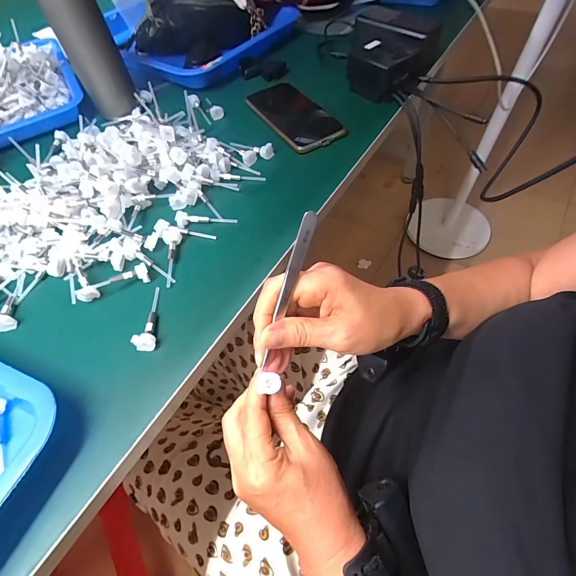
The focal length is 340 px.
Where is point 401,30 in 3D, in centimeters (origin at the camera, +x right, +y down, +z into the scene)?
(16.1, -36.5, 47.5)

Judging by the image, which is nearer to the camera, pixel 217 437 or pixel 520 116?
pixel 217 437

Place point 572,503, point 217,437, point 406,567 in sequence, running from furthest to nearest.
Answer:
1. point 217,437
2. point 406,567
3. point 572,503

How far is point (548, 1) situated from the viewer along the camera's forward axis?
74.7 centimetres

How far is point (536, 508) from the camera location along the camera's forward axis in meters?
0.186

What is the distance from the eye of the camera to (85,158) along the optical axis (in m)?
0.420

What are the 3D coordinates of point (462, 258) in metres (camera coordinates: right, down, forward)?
(0.611, -0.103, 1.173)

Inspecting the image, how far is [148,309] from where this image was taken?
318 mm

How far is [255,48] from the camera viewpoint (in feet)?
1.756

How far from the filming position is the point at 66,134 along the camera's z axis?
1.565ft

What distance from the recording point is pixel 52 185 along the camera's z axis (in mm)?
390

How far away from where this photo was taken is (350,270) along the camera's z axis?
1.193 meters

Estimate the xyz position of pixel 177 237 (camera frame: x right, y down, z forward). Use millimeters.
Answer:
(-119, -55, 361)

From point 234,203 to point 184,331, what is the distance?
0.546ft

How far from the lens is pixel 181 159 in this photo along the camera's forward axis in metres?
0.396

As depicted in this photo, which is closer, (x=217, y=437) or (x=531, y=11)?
(x=217, y=437)

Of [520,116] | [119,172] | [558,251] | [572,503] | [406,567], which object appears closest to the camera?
[572,503]

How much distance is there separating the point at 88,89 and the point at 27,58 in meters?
0.181

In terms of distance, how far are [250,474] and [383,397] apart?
0.190 m

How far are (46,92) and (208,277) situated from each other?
0.467 meters

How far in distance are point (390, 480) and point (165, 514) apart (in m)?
0.324

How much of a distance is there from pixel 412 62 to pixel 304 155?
0.210 metres
